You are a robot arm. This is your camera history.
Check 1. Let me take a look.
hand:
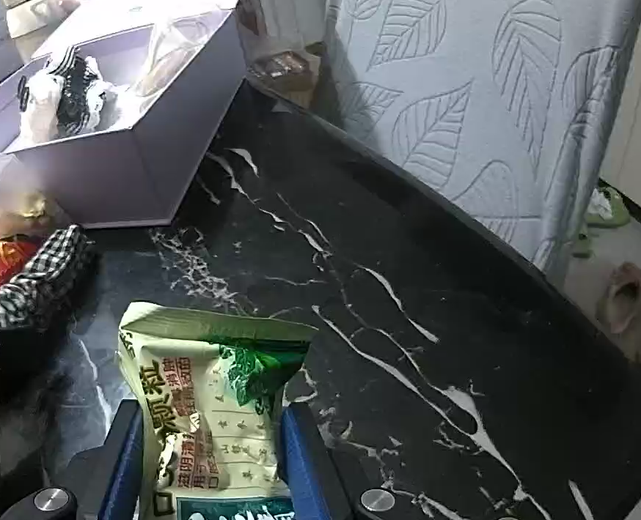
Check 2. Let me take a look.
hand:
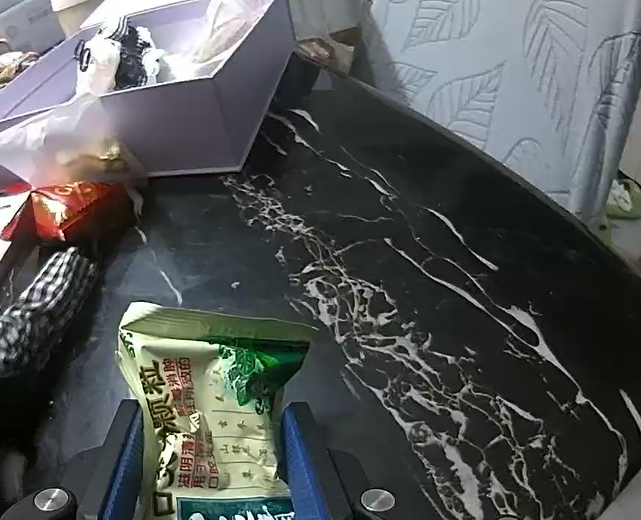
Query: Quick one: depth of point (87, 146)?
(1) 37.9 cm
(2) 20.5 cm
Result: 2
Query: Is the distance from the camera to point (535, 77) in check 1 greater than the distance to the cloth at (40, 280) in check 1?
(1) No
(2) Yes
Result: 2
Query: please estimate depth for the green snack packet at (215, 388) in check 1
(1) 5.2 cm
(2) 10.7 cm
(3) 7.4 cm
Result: 2
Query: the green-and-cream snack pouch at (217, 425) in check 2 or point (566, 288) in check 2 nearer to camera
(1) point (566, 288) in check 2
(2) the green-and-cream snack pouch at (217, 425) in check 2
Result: 2
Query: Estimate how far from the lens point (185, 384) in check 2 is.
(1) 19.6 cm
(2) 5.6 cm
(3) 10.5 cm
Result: 3
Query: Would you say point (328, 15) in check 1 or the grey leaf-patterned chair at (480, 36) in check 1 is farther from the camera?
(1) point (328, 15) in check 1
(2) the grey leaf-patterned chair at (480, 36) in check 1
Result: 1
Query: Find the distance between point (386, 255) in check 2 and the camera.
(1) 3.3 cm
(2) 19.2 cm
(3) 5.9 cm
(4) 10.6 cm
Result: 2
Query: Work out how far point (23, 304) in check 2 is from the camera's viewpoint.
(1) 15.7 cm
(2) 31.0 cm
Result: 1
